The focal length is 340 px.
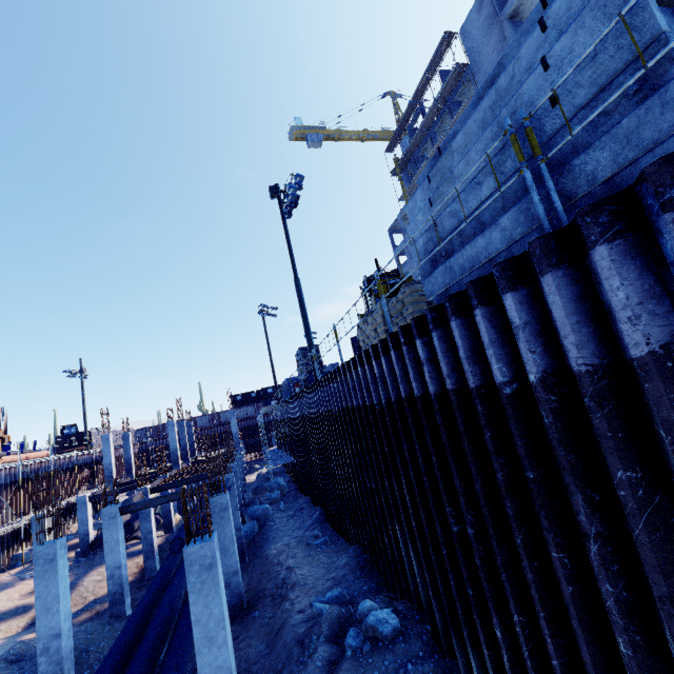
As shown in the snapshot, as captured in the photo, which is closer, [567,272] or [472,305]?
[567,272]

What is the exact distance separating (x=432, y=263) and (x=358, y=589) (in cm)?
874

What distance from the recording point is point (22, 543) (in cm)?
2236

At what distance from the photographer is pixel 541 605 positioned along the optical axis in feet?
12.5

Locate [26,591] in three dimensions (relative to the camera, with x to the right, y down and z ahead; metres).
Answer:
(-16.68, 13.68, 18.12)

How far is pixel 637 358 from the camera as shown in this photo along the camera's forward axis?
98.0 inches

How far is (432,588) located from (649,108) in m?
7.61

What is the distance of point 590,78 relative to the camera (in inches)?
123

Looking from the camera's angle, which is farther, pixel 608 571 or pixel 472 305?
pixel 472 305

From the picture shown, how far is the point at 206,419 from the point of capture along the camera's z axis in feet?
190

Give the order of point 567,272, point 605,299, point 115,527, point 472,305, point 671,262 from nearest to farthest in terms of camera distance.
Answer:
point 671,262, point 605,299, point 567,272, point 472,305, point 115,527

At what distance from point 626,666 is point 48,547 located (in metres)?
13.8

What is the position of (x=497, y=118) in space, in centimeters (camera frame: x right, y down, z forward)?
(197, -268, 413)

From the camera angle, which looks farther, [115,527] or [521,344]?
[115,527]

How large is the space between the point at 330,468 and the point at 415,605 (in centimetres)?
634

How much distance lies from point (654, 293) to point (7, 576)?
3039 cm

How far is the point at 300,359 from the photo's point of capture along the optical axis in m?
20.4

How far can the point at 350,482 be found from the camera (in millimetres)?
10852

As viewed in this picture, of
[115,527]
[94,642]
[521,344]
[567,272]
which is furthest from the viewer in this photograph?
[115,527]

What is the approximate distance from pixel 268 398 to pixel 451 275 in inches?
2505

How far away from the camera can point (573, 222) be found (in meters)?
2.89

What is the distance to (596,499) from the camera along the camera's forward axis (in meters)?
3.06

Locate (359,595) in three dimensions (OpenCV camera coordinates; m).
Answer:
(0.59, 6.77, 8.83)
